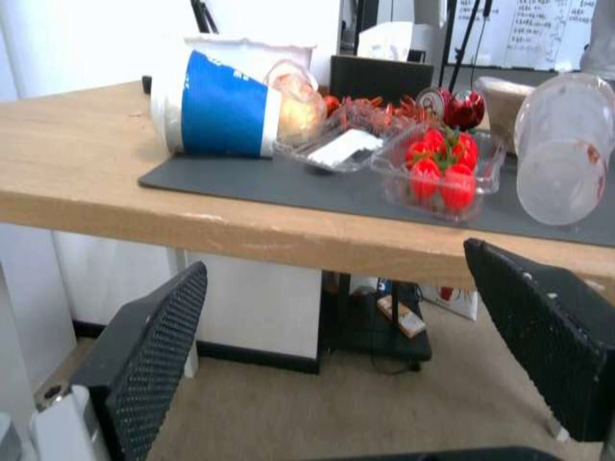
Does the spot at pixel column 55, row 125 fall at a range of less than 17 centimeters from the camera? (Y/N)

N

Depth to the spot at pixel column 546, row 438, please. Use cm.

Looks like 97.0 centimeters.

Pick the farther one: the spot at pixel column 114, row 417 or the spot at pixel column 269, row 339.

The spot at pixel column 269, row 339, by depth.

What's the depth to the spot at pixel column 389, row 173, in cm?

23.4 centimeters or so.

